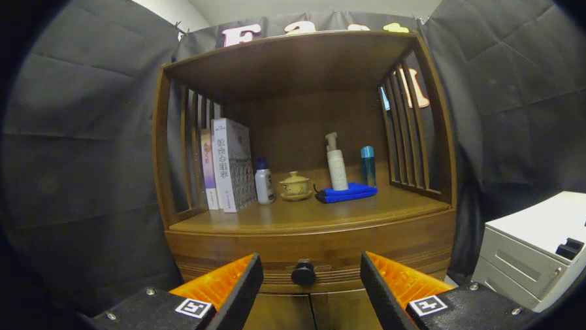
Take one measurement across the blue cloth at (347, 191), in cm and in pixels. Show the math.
Actual size ≈ 14.3 cm
Endpoints: (316, 197), (373, 187)
Size in the image = √((373 − 316)² + (197 − 187)²) = 58 px
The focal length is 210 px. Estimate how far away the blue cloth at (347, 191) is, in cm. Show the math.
Distance = focal length × actual size ÷ size in the image = 210 × 14.3 ÷ 58 = 51.8 cm
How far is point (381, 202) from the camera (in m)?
0.426
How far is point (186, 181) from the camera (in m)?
0.428
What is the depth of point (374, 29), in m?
1.153
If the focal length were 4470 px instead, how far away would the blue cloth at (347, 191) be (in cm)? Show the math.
Distance = focal length × actual size ÷ size in the image = 4470 × 14.3 ÷ 58 = 1102.1 cm
